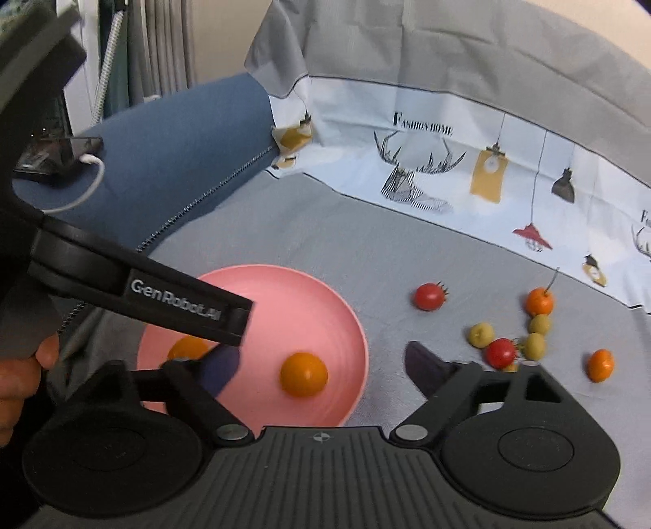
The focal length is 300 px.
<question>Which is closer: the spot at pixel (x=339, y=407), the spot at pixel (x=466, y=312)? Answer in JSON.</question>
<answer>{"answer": "spot at pixel (x=339, y=407)"}</answer>
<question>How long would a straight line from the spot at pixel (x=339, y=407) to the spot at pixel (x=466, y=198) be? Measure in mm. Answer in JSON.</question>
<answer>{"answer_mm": 424}</answer>
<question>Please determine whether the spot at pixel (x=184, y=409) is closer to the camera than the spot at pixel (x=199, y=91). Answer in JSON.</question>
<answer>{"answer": true}</answer>
